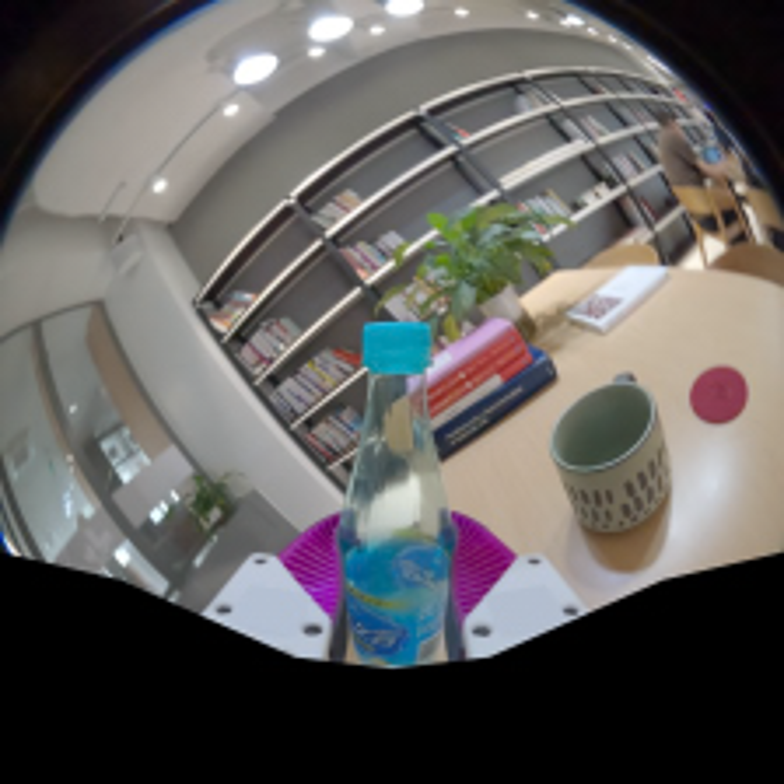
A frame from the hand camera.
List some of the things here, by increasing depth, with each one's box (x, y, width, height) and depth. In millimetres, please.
- ceramic mug: [550, 374, 122, 158], 225 mm
- white booklet: [567, 266, 101, 66], 438 mm
- red book: [427, 350, 105, 66], 455 mm
- red book: [427, 332, 105, 74], 458 mm
- red book: [427, 343, 105, 67], 468 mm
- red book: [427, 360, 101, 67], 474 mm
- dark blue book: [434, 346, 122, 112], 486 mm
- green potted plant: [413, 203, 157, 137], 545 mm
- wooden chair: [584, 245, 74, 25], 745 mm
- green potted plant: [186, 472, 48, 60], 1938 mm

